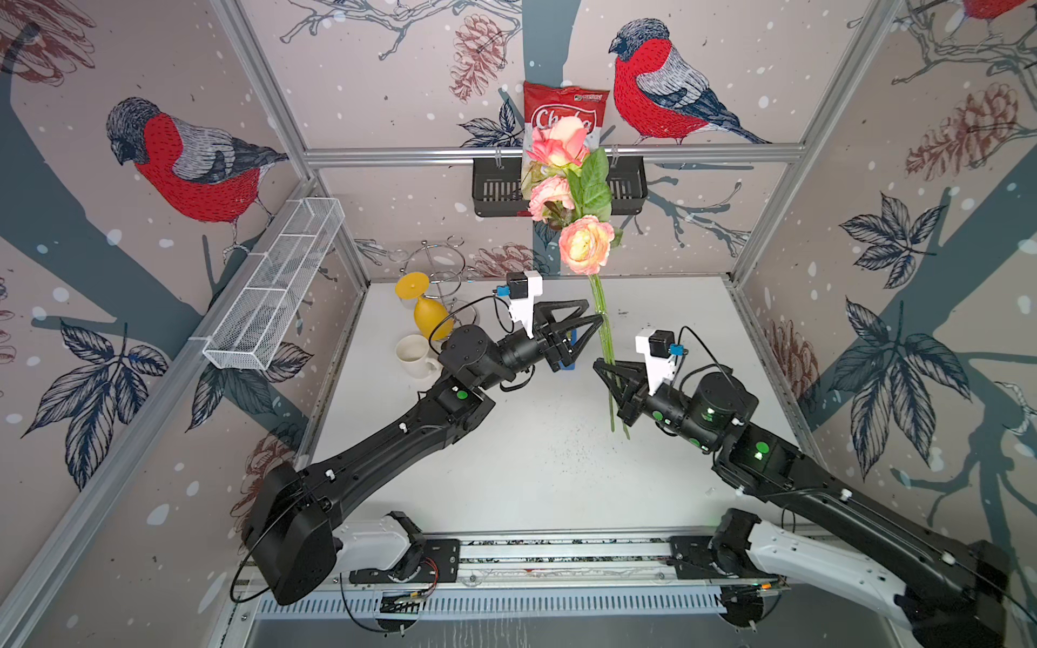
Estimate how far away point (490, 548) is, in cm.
76.7
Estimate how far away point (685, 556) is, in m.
0.744
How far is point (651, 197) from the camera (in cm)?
108.2
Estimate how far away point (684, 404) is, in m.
0.577
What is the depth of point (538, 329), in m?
0.570
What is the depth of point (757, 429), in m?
0.536
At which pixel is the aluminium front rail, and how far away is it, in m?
(622, 559), 0.759 m
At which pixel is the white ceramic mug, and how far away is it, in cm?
(411, 351), 98.4 cm
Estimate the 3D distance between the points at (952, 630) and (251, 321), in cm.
105.9
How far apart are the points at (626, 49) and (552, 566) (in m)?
1.044
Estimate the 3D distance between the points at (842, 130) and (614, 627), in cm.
112.5
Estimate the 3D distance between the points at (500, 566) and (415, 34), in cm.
105.7
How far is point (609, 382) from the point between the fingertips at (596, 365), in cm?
3.6
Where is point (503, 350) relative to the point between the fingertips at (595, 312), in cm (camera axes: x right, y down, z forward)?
-13.8, 5.5, -2.3
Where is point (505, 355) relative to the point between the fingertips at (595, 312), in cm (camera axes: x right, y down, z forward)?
-13.5, 6.3, -2.7
